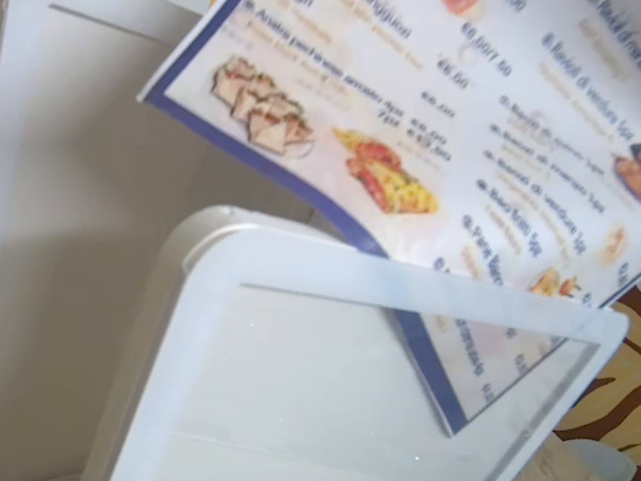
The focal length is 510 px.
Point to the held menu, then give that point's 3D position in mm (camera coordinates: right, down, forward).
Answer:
[478,90], at (38, -36, 161)

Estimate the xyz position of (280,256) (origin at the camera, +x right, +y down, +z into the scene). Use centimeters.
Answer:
(-0.8, 0.3, 9.9)

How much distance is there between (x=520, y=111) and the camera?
0.552 ft

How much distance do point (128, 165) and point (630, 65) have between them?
0.148m

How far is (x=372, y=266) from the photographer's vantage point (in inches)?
4.72

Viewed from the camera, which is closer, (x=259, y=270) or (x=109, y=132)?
(x=259, y=270)

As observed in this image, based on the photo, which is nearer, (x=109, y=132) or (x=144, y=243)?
(x=109, y=132)

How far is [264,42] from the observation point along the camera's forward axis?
0.410 feet

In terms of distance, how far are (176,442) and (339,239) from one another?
58mm

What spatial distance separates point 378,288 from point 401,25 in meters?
0.065

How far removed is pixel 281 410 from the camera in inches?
4.76

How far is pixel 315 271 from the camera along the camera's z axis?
108 millimetres

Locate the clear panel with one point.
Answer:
(297,454)

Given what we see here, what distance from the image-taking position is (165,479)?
10.6cm

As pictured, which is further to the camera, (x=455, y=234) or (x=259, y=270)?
(x=455, y=234)

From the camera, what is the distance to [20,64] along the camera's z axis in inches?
5.12

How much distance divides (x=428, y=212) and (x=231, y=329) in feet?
0.206

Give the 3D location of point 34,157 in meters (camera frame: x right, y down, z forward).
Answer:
(-0.088, -0.026, 0.144)

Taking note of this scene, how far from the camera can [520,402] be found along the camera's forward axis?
18.6 centimetres
